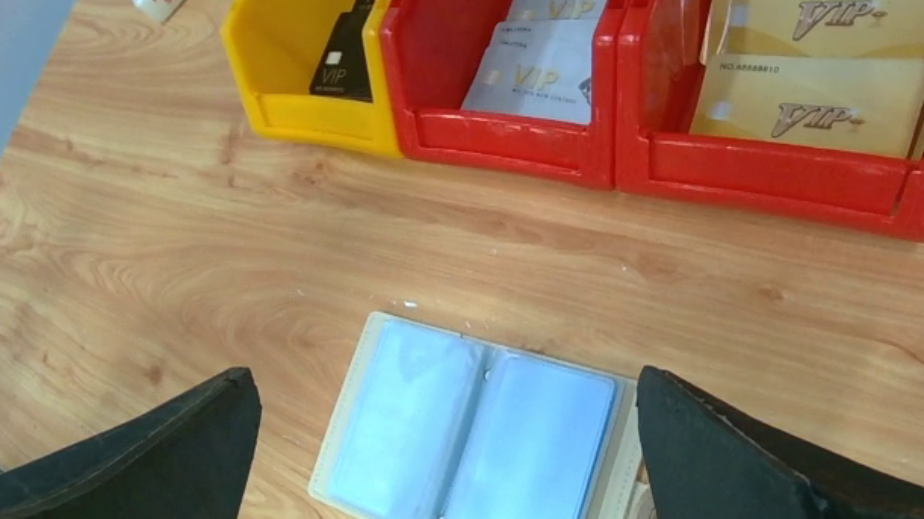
> fingertips to the cream-beige bifold card holder at (x=477, y=465), forward component along the tool axis only?
2.2 in
> left or right for the cream-beige bifold card holder at (x=477, y=465)
right
